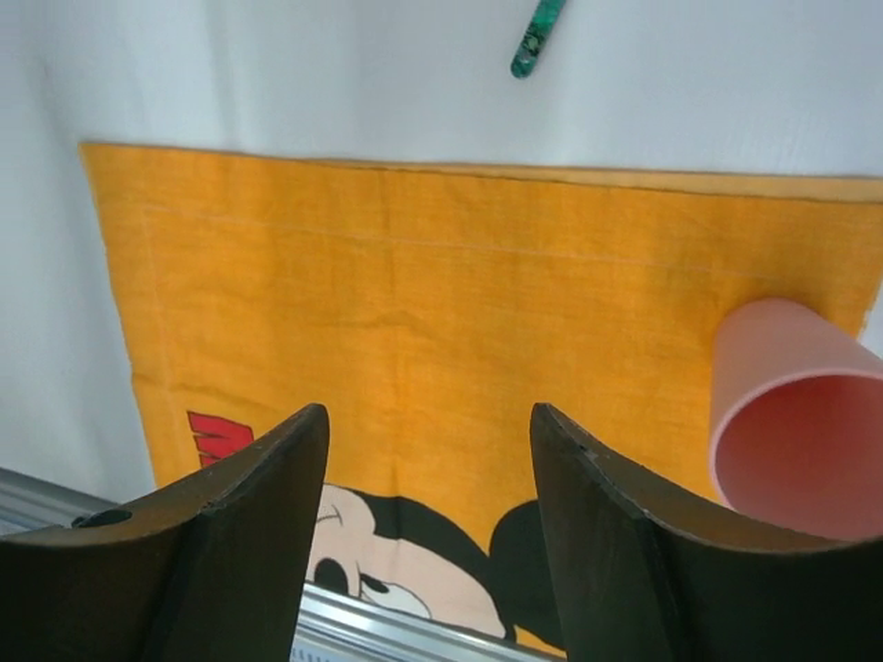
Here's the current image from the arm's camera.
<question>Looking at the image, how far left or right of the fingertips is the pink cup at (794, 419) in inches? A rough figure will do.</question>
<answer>8 right</answer>
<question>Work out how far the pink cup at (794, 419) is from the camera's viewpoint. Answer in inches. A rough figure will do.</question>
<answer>12</answer>
